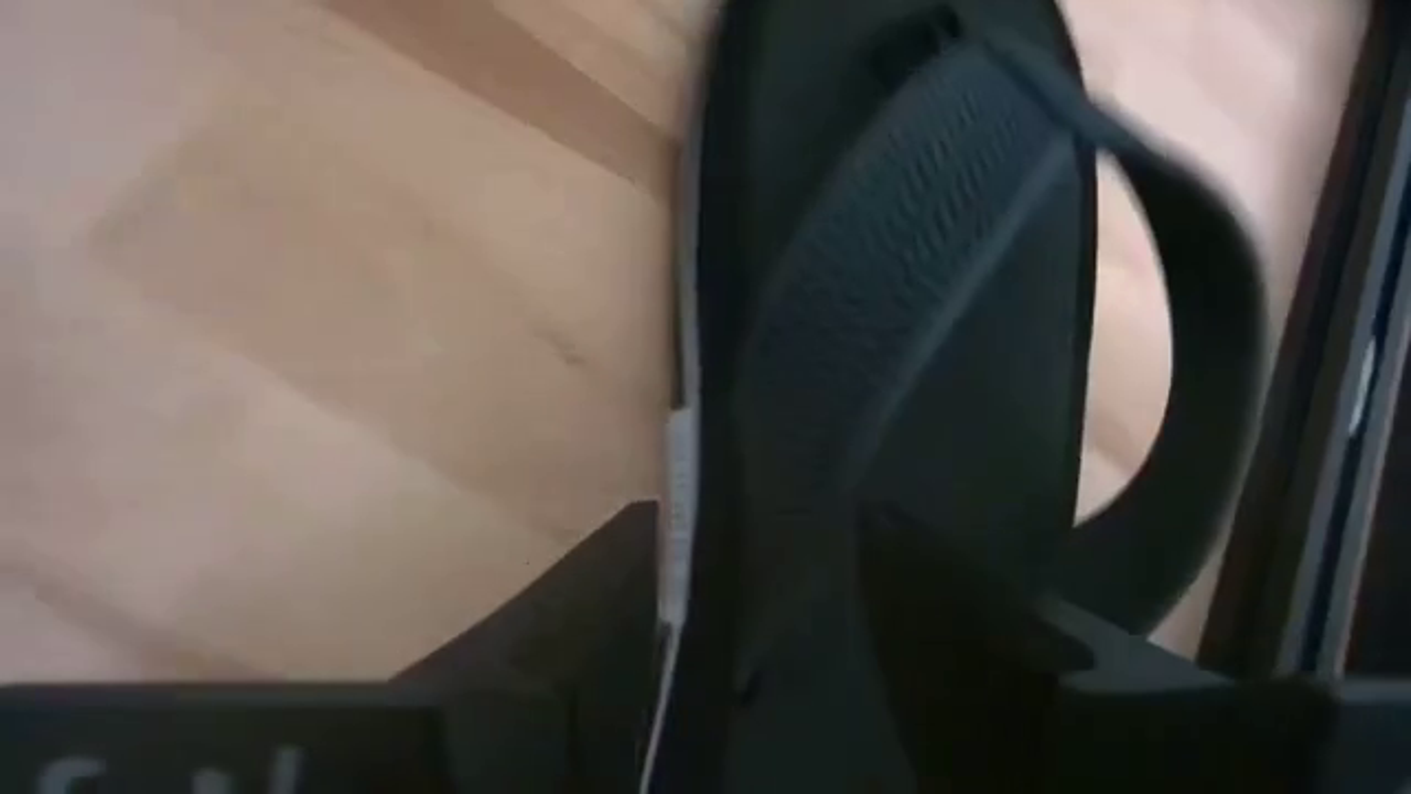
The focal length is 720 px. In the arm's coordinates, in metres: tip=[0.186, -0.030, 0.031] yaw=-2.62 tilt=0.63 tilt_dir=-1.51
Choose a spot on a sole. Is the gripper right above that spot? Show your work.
Sole: at (1004, 398)
Spot straight below the gripper: (733, 524)
Gap right in the picture ≈ 0.059 m
Gap up in the picture ≈ 0.026 m
Picture right, in the arm's axes = (cos(yaw), sin(yaw)) = (cos(-2.62), sin(-2.62)) = (-0.867, -0.498)
Picture up, in the arm's axes = (-sin(yaw), cos(yaw)) = (0.498, -0.867)
Move = gap right × picture right + gap up × picture up = 0.059 × (-0.867, -0.498) + 0.026 × (0.498, -0.867) = (-0.038, -0.052) m
Target = tip + move = (0.186, -0.030) + (-0.038, -0.052) = (0.148, -0.082) m
Length of the move = √((-0.038)² + (-0.052)²) = 0.064 m
Lined up (within 0.02 m)? 0.064 ≥ 0.02, so no
